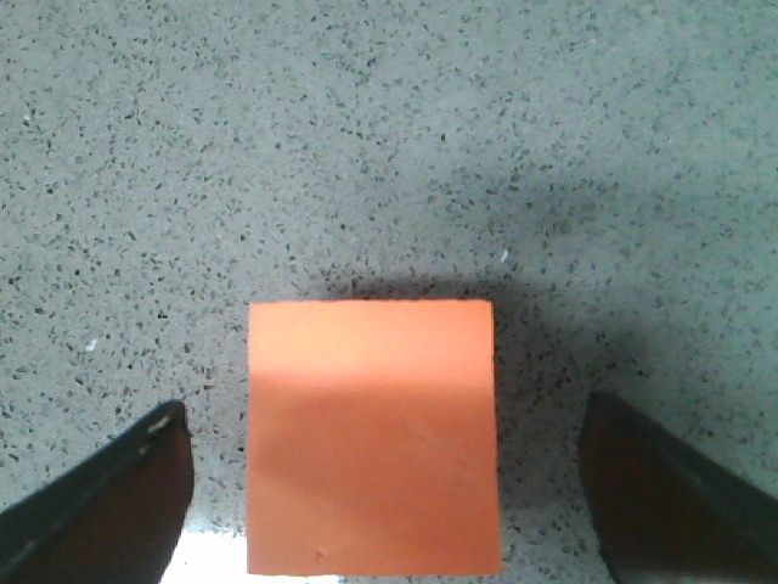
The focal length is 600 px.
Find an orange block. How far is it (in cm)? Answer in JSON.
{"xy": [373, 434], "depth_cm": 14.1}
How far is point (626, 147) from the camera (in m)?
0.221
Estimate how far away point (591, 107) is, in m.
0.224
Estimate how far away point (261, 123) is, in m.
0.221
